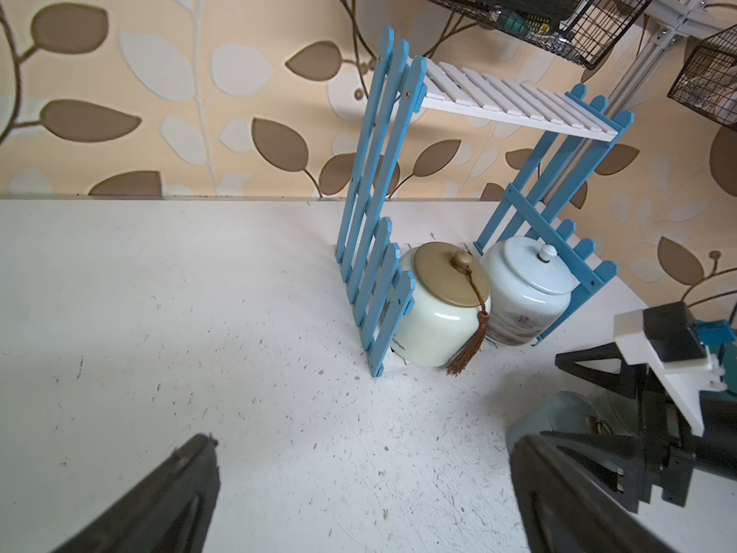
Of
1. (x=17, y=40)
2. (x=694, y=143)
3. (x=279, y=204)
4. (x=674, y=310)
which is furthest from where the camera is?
(x=694, y=143)

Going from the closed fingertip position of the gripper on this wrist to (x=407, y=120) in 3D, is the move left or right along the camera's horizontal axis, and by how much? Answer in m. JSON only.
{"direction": "right", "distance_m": 0.035}

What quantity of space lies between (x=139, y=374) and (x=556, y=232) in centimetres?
55.4

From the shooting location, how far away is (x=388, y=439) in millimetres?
345

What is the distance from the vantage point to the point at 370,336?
0.39 meters

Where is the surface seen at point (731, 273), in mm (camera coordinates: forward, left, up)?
(608, -714, 5)

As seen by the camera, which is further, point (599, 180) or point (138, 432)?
point (599, 180)

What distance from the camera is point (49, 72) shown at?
0.37m

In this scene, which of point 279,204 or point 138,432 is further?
point 279,204

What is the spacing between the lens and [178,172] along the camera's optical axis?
49.7 centimetres

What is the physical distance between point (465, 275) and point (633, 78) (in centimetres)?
70.4

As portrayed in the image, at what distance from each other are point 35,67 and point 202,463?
20.63 inches

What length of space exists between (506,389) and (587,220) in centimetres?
63.7

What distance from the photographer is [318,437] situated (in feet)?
1.07

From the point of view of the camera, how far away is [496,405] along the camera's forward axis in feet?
1.35

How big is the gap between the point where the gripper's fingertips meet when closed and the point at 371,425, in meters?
0.28

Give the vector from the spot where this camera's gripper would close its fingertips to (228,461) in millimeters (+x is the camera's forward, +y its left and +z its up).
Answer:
(197, 133, -114)

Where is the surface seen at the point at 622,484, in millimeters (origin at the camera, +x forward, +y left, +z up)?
(259, -212, -162)

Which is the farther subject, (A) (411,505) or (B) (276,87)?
(B) (276,87)

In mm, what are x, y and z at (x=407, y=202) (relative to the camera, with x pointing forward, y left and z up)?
(677, -86, 152)

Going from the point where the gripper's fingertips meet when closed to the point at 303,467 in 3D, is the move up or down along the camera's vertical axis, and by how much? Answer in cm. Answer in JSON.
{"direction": "down", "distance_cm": 12.7}

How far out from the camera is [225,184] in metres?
0.54

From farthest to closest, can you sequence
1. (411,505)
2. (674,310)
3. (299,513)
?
(411,505) → (299,513) → (674,310)

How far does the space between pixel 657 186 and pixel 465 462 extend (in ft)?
2.46

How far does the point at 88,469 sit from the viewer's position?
26.3cm

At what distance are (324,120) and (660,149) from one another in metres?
0.74

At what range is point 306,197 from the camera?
0.60 metres
